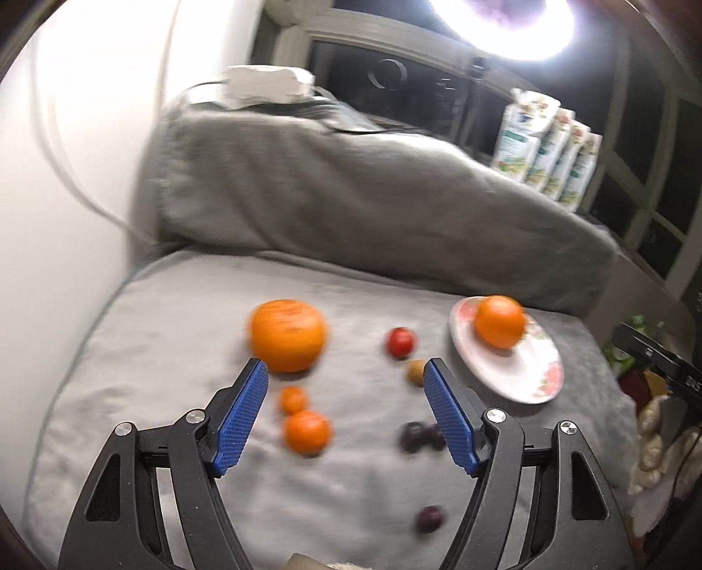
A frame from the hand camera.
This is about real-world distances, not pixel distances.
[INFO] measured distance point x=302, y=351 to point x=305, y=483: 110 millimeters
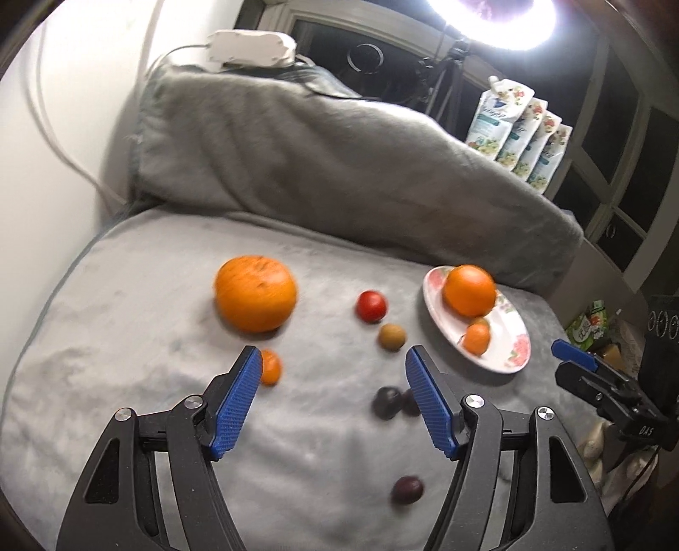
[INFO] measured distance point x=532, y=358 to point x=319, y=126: 440 millimeters
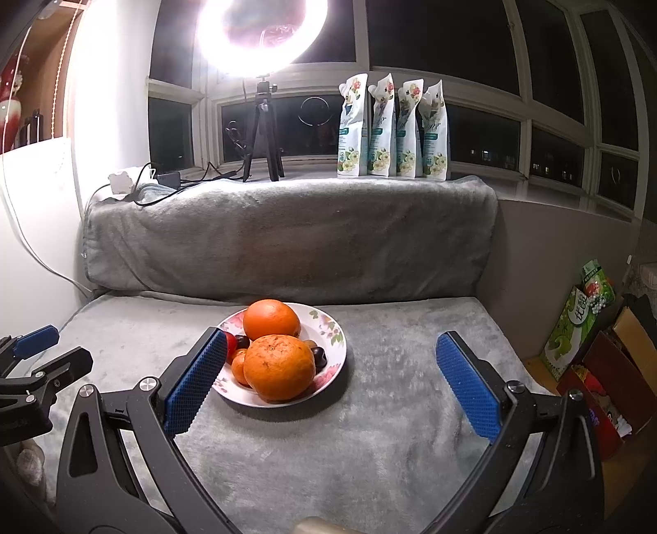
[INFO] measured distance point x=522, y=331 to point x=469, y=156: 929 millimeters
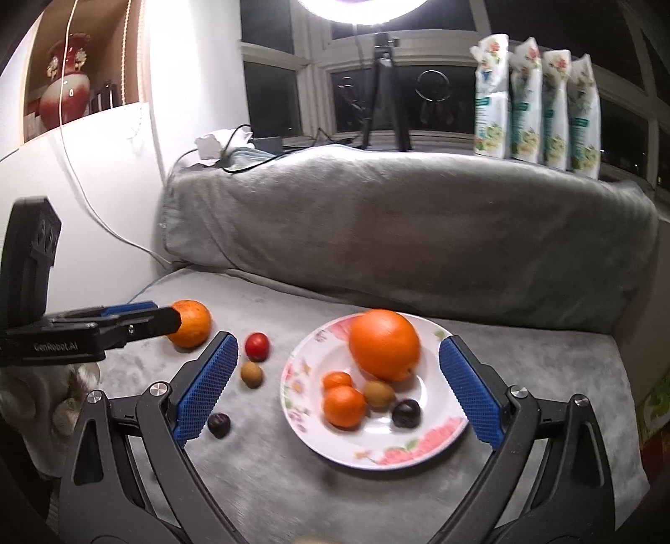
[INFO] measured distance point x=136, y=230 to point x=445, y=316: 587 millimeters
